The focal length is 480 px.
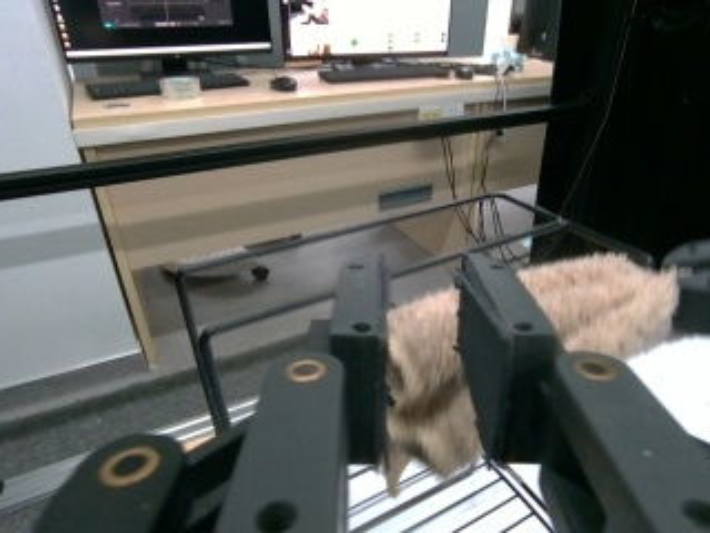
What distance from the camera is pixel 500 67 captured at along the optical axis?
1.667 metres

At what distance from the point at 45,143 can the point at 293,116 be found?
569 mm

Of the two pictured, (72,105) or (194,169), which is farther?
(72,105)

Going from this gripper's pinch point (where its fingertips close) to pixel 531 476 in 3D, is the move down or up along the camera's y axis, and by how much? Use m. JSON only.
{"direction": "down", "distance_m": 0.178}

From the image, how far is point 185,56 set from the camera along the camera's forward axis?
1.462m

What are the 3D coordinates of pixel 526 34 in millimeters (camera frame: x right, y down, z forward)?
(788, -1062, 2159)

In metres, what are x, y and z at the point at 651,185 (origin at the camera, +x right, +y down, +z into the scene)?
(0.940, -0.257, 1.483)

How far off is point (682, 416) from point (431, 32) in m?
1.564

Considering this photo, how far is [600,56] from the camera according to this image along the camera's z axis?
1.297 metres

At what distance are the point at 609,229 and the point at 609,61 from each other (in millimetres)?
547

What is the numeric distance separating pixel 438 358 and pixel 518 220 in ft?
6.130

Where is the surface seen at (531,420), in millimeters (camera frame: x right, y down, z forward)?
(27, 24, 72)

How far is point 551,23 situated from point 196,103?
5.236 ft

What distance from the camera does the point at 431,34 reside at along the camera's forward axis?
1.693 m

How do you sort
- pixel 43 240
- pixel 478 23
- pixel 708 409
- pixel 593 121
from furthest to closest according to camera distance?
pixel 478 23 → pixel 593 121 → pixel 43 240 → pixel 708 409

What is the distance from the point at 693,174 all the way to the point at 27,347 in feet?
6.166

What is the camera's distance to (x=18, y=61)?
983 millimetres

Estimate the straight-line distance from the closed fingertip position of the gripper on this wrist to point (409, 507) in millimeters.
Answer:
344

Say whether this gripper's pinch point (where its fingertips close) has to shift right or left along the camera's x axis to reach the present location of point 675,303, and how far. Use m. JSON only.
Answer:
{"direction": "right", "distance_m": 0.090}

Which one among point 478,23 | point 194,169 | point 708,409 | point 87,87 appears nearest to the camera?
point 708,409

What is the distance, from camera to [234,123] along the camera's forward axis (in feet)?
3.939

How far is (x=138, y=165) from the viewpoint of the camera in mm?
902

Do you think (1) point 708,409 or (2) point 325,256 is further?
(2) point 325,256

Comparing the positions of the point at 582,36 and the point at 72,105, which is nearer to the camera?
the point at 72,105

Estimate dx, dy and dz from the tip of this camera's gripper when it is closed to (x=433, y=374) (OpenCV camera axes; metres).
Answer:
(0.008, 0.024, 0.023)

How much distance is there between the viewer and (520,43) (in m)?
2.205

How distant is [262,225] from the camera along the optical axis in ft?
4.684
